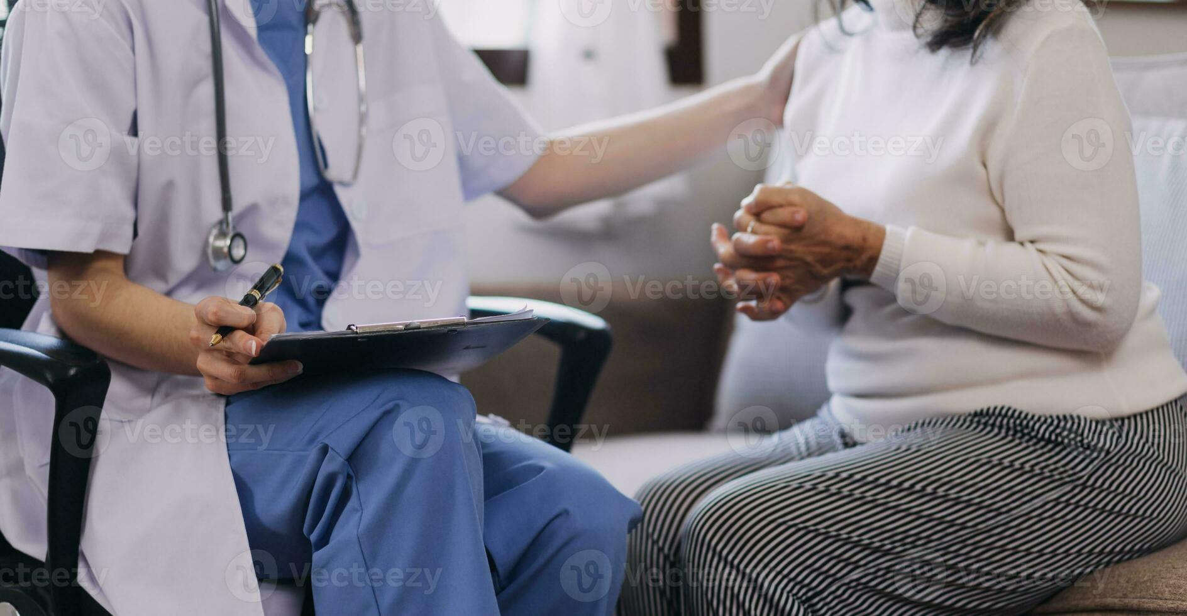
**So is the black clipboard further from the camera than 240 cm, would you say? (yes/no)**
no

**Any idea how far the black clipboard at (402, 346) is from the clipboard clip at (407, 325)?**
2 cm

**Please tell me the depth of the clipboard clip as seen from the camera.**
121 cm

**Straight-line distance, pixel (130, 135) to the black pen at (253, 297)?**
28 cm

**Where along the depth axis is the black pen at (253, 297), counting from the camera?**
126 cm

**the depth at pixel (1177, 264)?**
172 cm

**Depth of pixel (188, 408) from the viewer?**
138 cm

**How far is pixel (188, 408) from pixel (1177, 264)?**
119 cm

